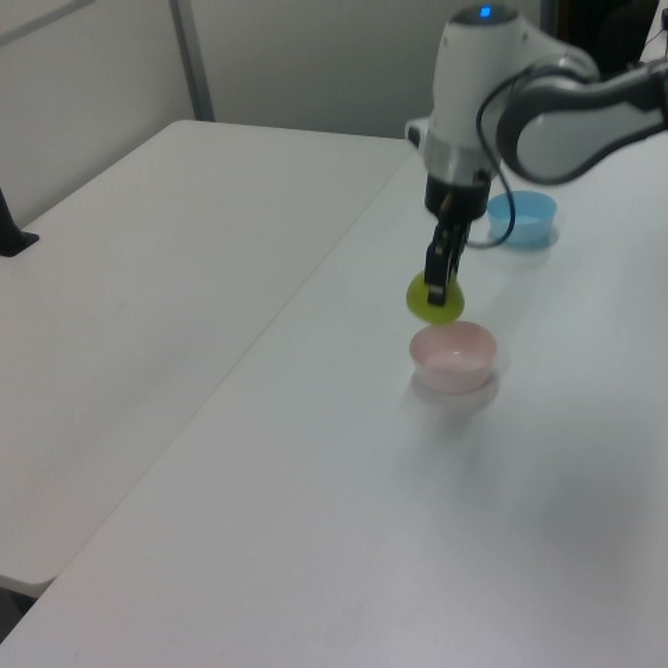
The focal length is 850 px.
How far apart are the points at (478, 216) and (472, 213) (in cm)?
1.1
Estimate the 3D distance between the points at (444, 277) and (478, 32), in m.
0.280
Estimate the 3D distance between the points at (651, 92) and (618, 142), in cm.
5.4
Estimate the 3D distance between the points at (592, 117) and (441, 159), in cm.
19.4
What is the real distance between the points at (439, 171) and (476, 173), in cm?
4.2
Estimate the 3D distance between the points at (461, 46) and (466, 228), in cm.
24.1
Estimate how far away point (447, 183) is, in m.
0.967
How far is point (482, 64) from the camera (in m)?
0.851
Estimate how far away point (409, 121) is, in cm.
99.0
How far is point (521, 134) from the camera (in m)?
0.801
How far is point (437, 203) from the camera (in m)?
0.969
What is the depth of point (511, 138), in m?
0.811
